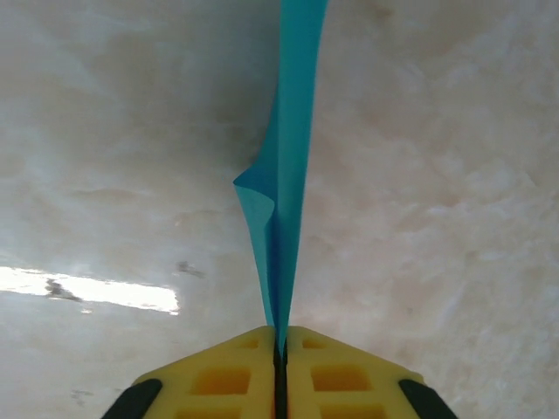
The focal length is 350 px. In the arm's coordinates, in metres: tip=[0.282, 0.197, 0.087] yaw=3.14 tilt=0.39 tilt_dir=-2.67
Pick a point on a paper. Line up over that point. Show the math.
Paper: at (271, 188)
Going straight down, the gripper lands at: (222, 242)
Offset right in the picture ≈ 0.019 m
Offset up in the picture ≈ 0.029 m
Picture right, in the arm's axes = (cos(yaw), sin(yaw)) = (cos(3.14), sin(3.14)) = (-1.000, 0.002)
Picture up, in the arm's axes = (-sin(yaw), cos(yaw)) = (-0.002, -1.000)
Move = offset right * picture right + offset up * picture up = 0.019 * (-1.000, 0.002) + 0.029 * (-0.002, -1.000) = (-0.019, -0.029) m
Goal = tip + move = (0.282, 0.197) + (-0.019, -0.029) = (0.263, 0.168) m
Length of the move = sqrt((-0.019)^2 + (-0.029)^2) = 0.035 m
Already lined up (within 0.02 m)? 0.035 >= 0.02, so no
